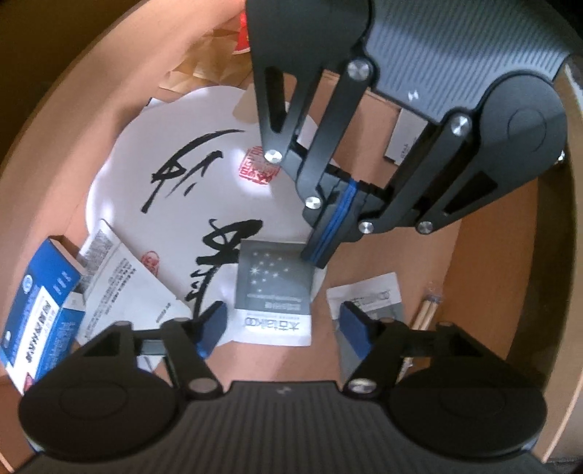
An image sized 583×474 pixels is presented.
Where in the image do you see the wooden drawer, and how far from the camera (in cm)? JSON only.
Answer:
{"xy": [484, 276], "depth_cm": 13.1}

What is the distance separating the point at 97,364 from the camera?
0.189 ft

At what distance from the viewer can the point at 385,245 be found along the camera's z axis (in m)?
0.187

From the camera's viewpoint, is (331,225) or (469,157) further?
(331,225)

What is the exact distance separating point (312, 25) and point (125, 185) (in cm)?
19.6

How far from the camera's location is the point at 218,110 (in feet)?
0.695

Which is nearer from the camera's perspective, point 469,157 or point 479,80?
point 479,80

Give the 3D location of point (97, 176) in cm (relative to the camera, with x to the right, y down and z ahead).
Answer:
(-17.0, -6.0, 20.0)

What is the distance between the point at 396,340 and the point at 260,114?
102 millimetres

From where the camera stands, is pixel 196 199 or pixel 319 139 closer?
pixel 319 139

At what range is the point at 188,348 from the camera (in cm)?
8.4

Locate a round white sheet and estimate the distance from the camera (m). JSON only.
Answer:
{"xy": [197, 171], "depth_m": 0.200}

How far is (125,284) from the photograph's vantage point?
17.8 cm

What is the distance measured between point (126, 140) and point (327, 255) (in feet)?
0.668

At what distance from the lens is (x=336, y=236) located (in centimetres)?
13.5

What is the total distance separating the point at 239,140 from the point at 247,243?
0.278 ft

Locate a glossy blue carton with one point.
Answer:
[40, 313]

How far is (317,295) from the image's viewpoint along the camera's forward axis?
0.181 meters

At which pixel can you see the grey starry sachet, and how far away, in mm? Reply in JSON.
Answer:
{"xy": [274, 287], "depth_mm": 181}

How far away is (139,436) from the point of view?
0.036 metres

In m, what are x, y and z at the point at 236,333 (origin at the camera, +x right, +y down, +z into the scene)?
(-0.032, 0.063, 0.177)

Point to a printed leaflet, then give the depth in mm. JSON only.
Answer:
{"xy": [123, 287], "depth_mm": 178}
